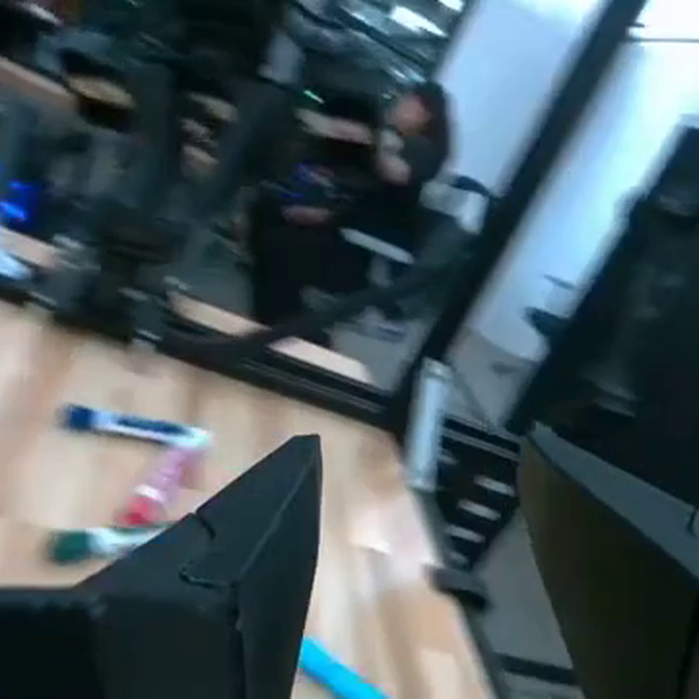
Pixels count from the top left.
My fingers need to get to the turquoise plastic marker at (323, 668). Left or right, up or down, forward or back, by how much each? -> left: 40 mm, down: 268 mm, forward: 211 mm
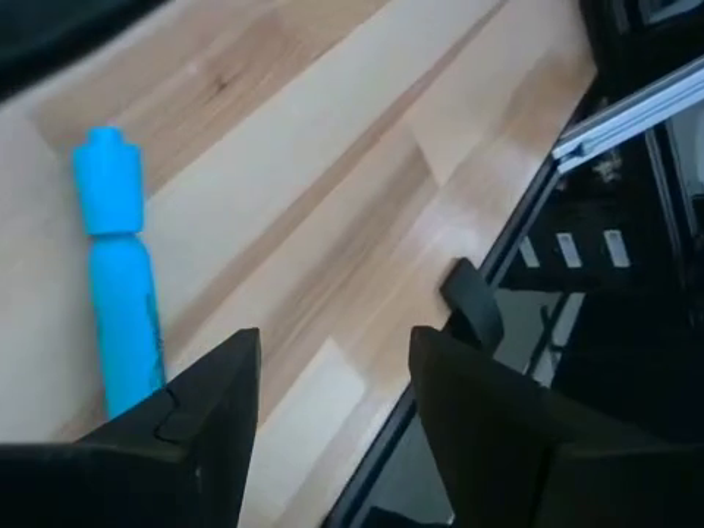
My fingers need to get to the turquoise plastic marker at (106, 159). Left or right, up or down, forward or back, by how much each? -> left: 62 mm, up: 39 mm, forward: 34 mm
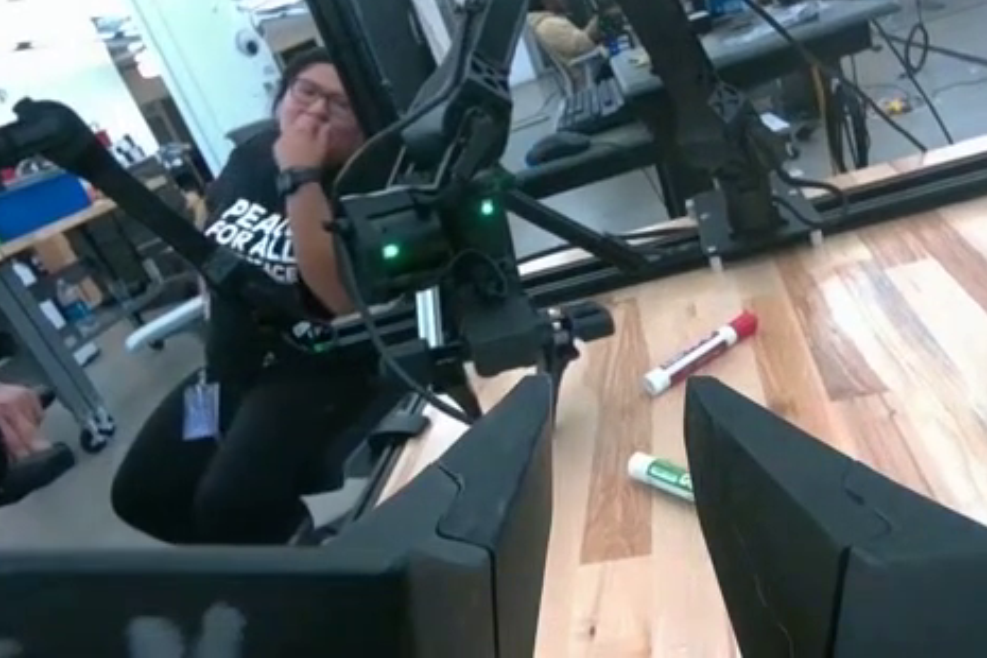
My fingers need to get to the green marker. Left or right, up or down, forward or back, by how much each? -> right: 55 mm, down: 226 mm, forward: 293 mm
